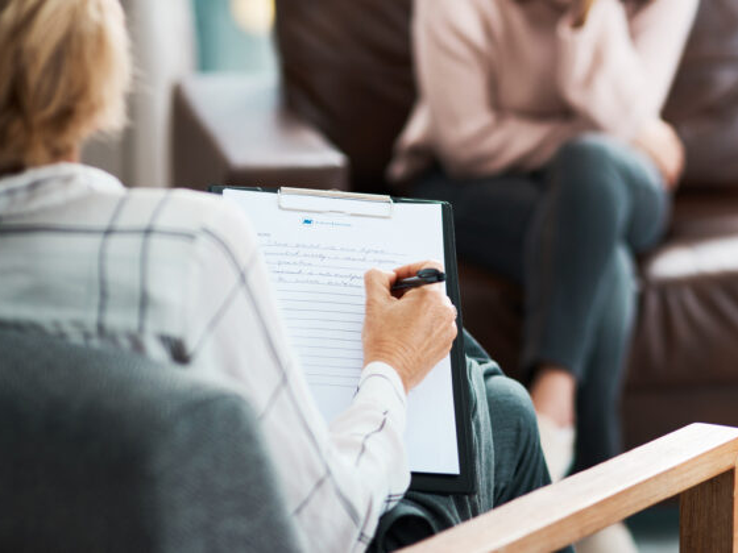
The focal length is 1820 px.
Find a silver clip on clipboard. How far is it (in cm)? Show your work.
Pixel: (335, 202)
Edges: (277, 198), (393, 207)
Span in pixels = √((393 - 277)² + (207 - 198)²) = 116 px
True span ≈ 10.4 cm
Depth = focal length × true span / span in pixels = 1820 × 10.4 / 116 = 163.2 cm
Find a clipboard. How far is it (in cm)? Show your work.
Pixel: (451, 289)
Edges: (340, 191), (475, 489)
Span in pixels = √((475 - 340)² + (489 - 191)²) = 327 px
True span ≈ 29.2 cm
Depth = focal length × true span / span in pixels = 1820 × 29.2 / 327 = 162.5 cm
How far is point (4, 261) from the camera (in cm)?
136.7
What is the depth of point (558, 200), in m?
2.344
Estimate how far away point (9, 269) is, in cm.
136.5
